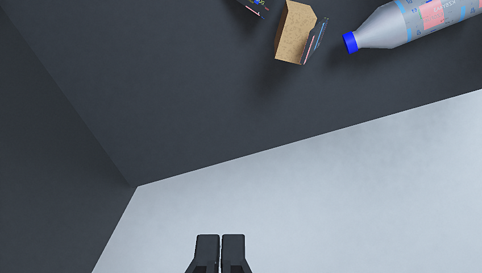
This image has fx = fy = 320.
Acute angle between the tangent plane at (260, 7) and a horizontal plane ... 28 deg
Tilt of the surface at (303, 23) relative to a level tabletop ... 0 deg
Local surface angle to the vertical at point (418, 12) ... 67 deg
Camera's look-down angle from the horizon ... 58 deg
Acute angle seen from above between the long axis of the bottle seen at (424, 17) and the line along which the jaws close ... 25 deg
